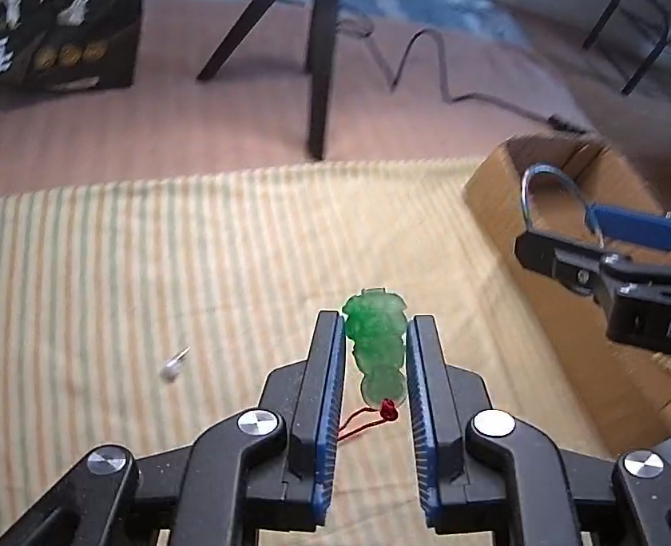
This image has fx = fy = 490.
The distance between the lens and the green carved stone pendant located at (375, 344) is 4.9 in.
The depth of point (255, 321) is 11.4 in.
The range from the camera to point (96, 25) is 11.8 in.
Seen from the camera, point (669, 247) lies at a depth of 8.5 in.
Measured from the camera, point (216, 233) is 12.3 in away.
